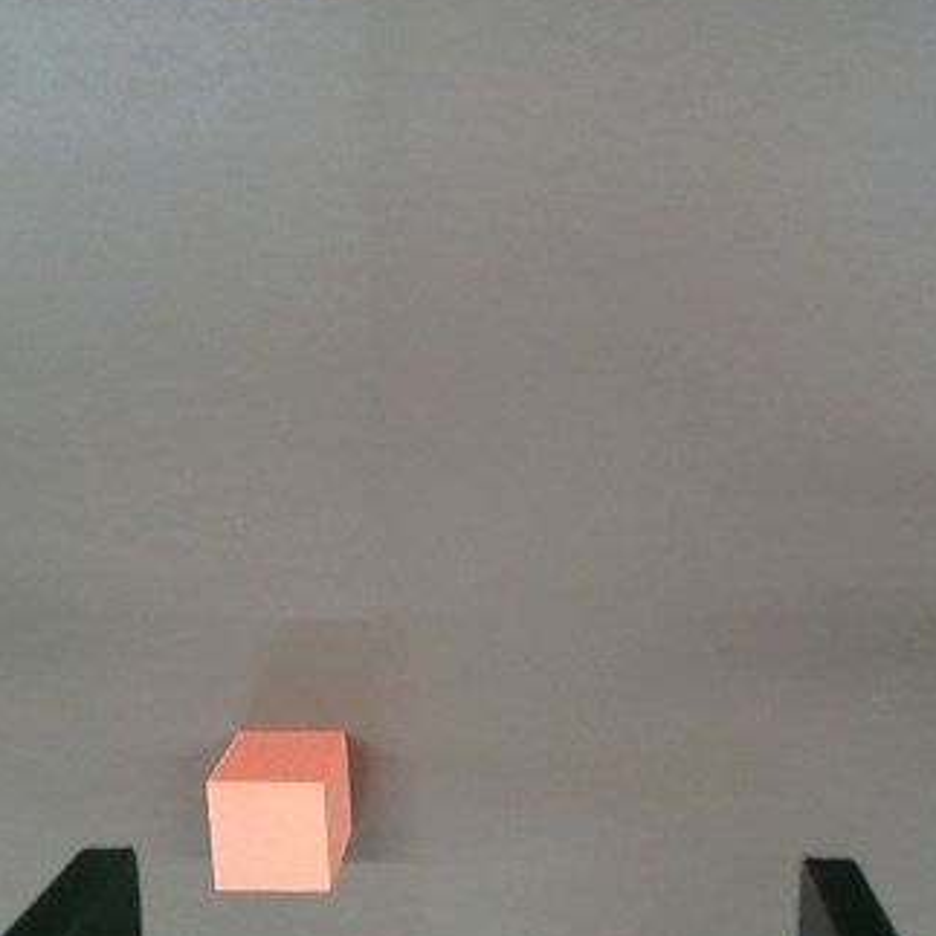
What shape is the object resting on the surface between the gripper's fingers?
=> It is shaped like a cube.
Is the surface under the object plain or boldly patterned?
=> Plain, with no bold pattern
Estimate depth: the orange block near x=279, y=809. Tell me briefly.
=> Depth: 56.8 cm.
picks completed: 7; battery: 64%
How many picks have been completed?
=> 7 picks
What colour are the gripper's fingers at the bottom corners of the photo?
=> The gripper's fingers are black.
